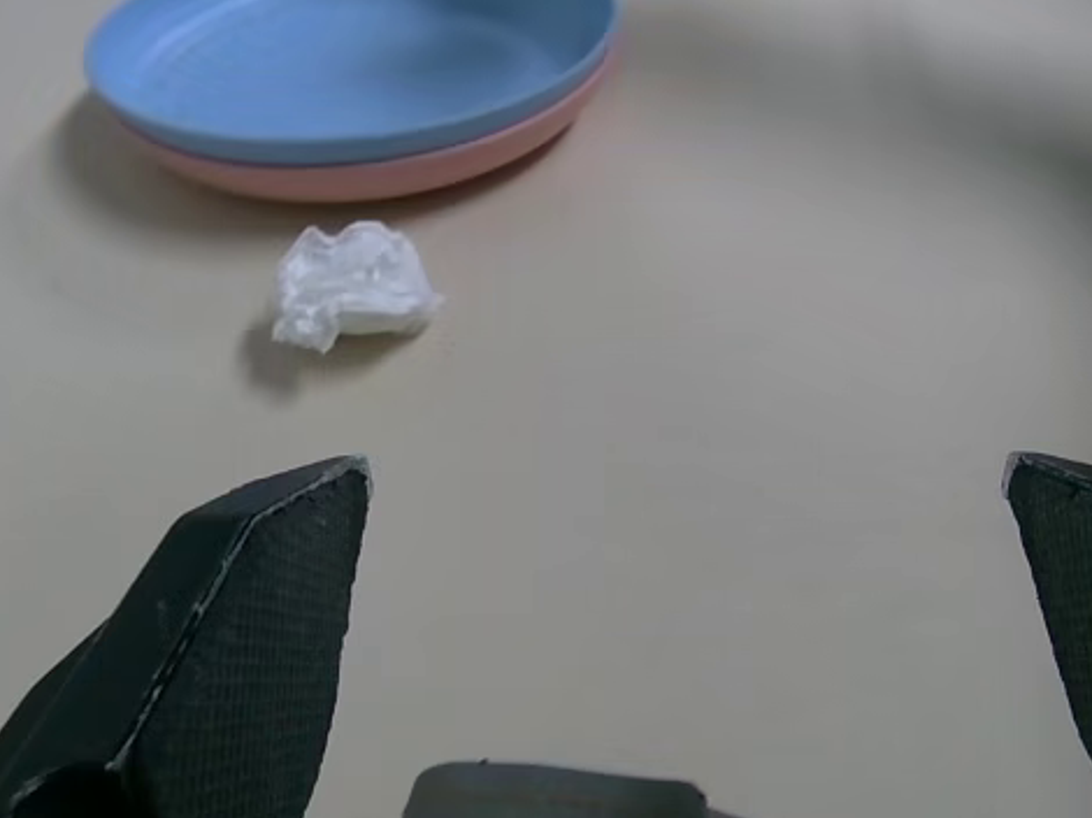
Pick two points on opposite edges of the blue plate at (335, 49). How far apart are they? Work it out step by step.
Actual size ≈ 19.1 cm
Edges: (89, 72), (614, 24)
Size in pixels = sqrt((614 - 89)^2 + (72 - 24)^2) = 527 px
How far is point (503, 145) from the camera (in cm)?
31.0
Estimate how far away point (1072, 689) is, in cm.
9.0
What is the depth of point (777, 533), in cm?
21.8
